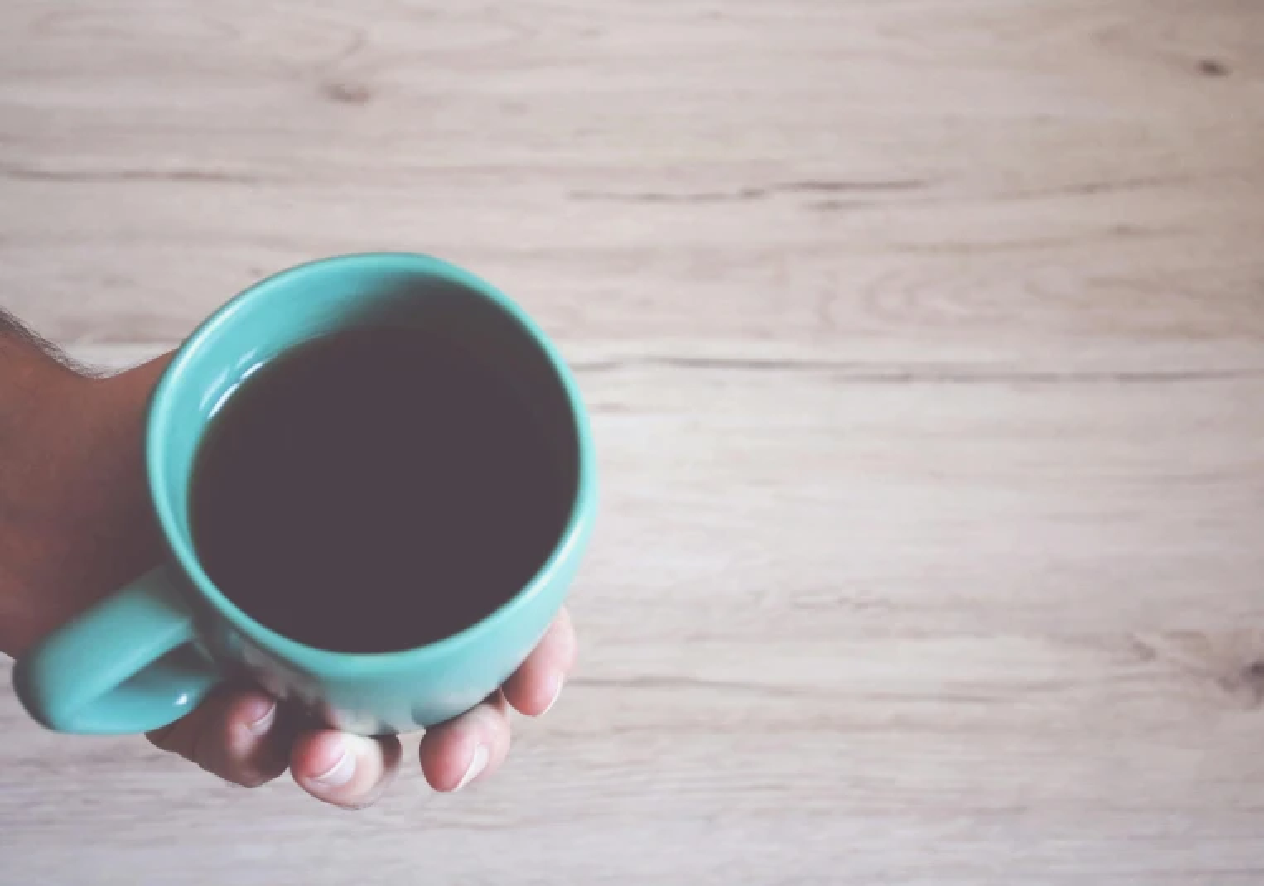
Q1. Edge to edge, how wide is the mug handle, in inches?
A1. I'd say 1.4 inches.

Q2. Planning a pinch grasp on the mug rim: how wide is it, in inches?
A2. It's about 3.6 inches across.

Q3. Hey, how wide's the ceramic mug at pixel (212, 631), in inches?
A3. It measures about 3.7 inches.

